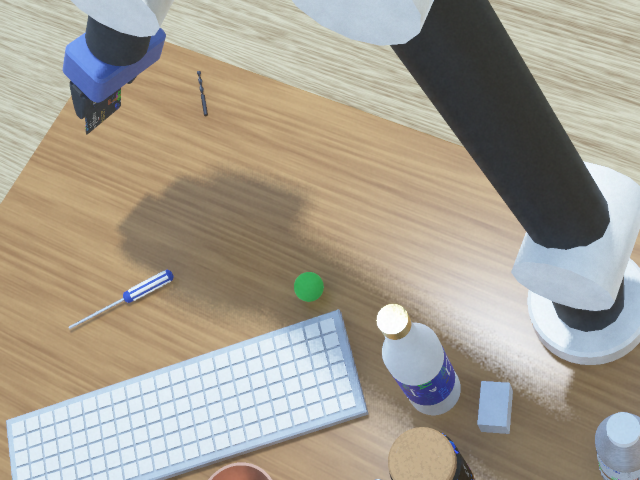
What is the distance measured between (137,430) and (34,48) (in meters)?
1.362

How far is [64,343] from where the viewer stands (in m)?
1.396

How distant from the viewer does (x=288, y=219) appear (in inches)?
54.50

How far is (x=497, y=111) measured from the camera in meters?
0.838

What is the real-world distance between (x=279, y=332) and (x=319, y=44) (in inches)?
41.47

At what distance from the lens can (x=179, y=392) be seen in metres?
1.308

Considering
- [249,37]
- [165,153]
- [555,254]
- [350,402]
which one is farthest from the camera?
[249,37]

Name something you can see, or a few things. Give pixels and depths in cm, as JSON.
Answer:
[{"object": "ball", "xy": [308, 286], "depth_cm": 130.1}, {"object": "bottle", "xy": [418, 362], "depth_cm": 109.6}]

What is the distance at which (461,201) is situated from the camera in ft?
4.369

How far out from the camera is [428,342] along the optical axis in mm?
1099

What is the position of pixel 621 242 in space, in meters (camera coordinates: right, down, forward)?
(0.277, 0.002, 1.021)

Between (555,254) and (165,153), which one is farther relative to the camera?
(165,153)

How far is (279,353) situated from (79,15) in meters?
1.386

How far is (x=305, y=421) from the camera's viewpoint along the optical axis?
1252 mm

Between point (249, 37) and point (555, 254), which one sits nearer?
point (555, 254)

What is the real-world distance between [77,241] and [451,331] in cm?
51.4

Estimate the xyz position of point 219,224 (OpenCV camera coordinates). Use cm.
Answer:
(-12.7, -2.0, 140.8)

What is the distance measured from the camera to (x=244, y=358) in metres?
1.306
